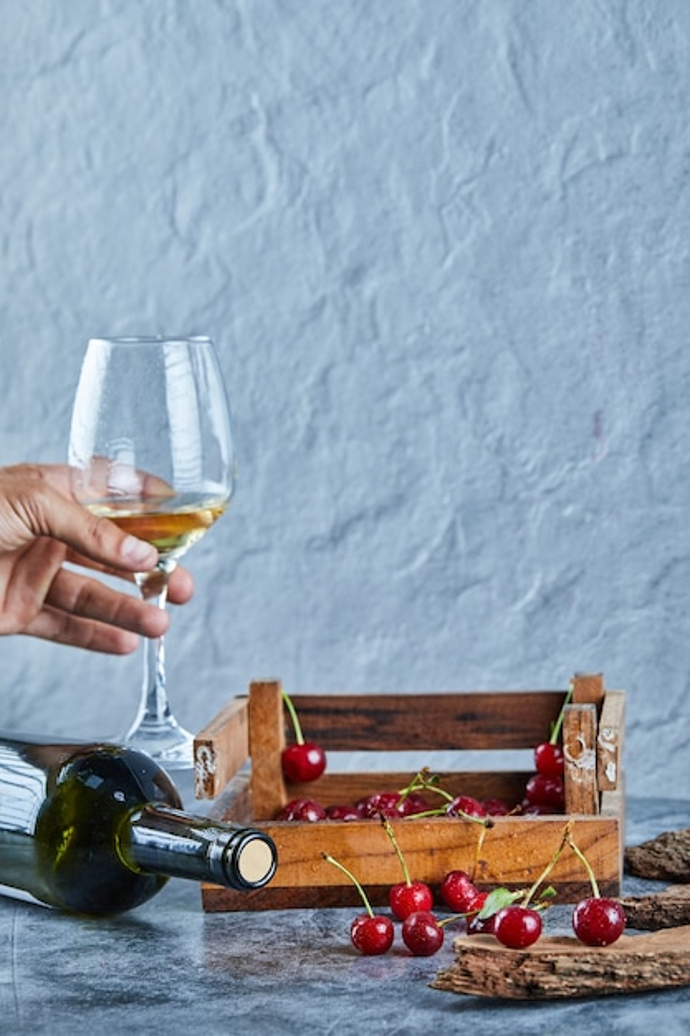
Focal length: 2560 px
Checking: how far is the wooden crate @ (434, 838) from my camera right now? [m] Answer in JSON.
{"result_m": 1.17}
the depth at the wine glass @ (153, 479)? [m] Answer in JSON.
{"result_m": 1.35}
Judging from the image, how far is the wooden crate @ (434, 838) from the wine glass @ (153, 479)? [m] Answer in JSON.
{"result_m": 0.29}
